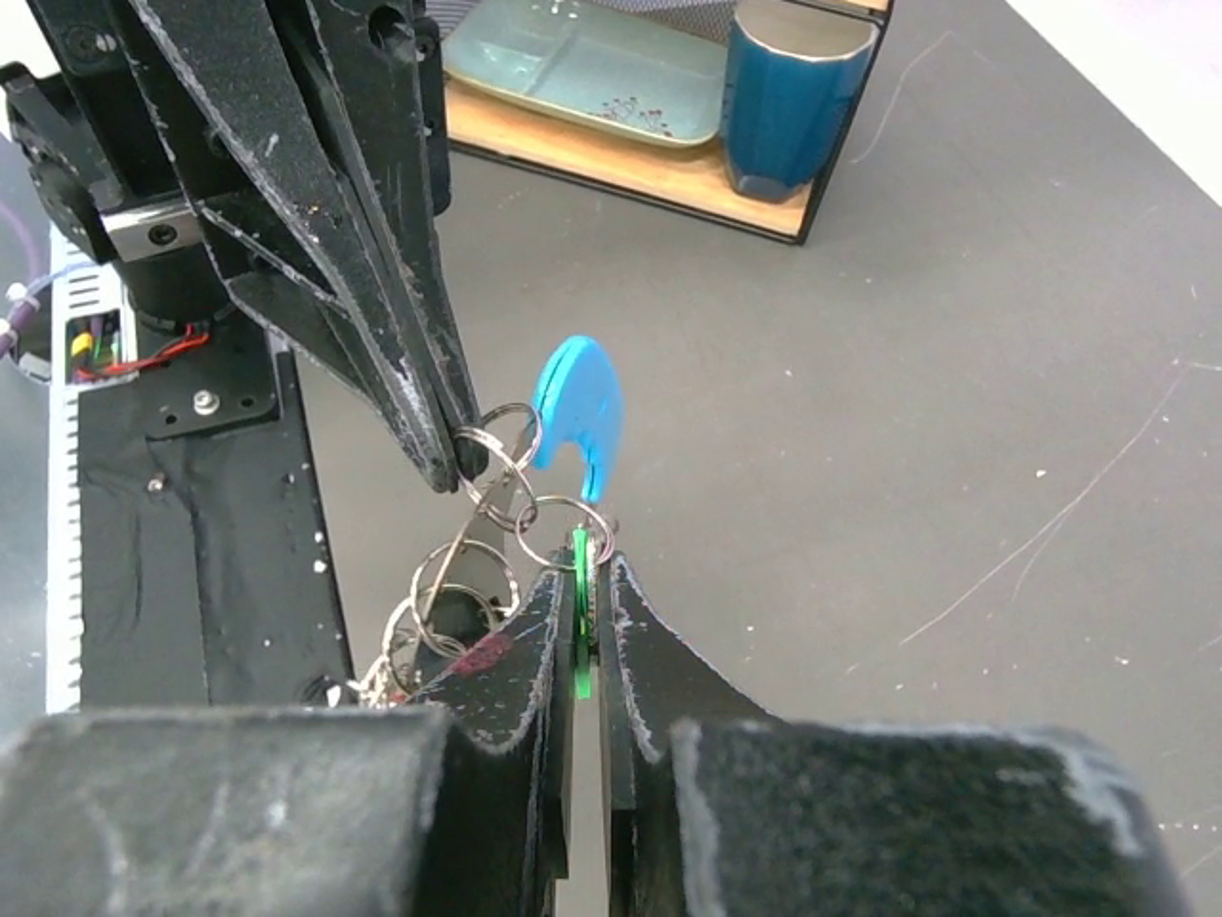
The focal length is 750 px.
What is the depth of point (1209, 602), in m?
0.411
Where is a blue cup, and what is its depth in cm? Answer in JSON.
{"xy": [799, 58], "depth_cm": 42.0}
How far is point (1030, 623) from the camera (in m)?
0.396
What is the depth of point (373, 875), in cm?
3.0
